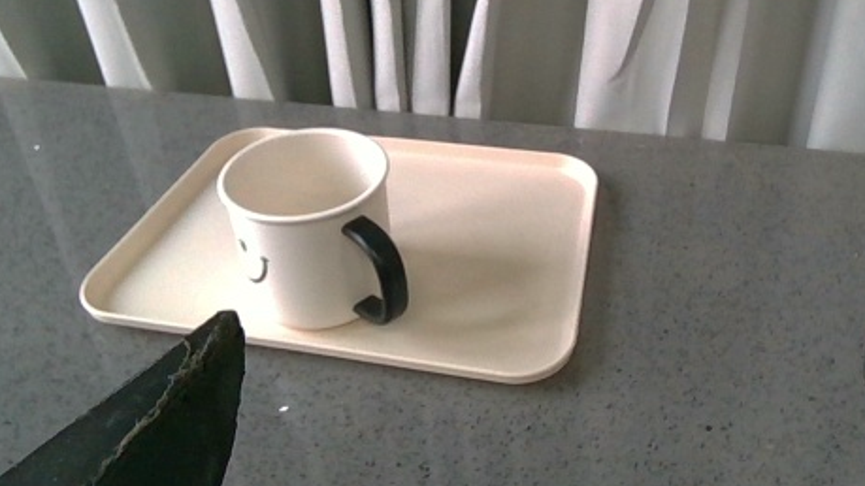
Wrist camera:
Taking the gripper as zero, is the mug's sideways error toward the camera's left or right?
Left
Sweeping sideways from the photo's centre, which direction gets you to the edge without ever passing the mug, left or right?
Right
